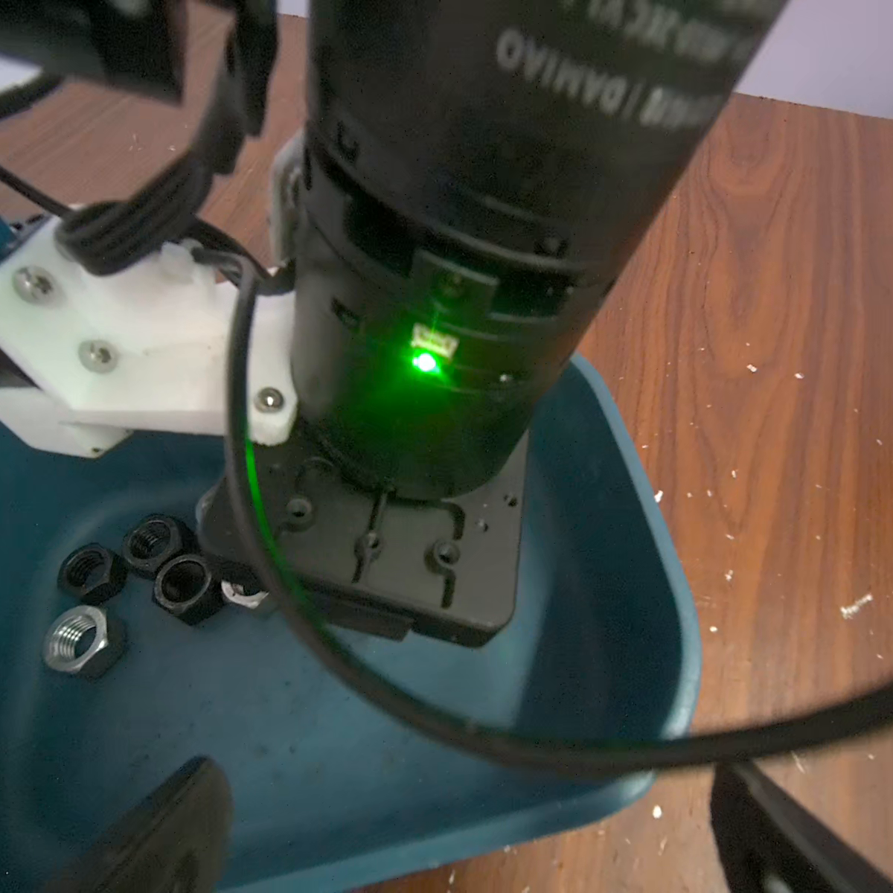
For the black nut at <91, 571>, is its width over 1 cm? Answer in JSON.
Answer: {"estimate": true}
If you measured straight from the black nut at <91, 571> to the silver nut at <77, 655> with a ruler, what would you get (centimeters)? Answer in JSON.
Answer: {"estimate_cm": 3.2}
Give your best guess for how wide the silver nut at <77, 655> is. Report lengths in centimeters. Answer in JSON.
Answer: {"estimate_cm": 3.0}
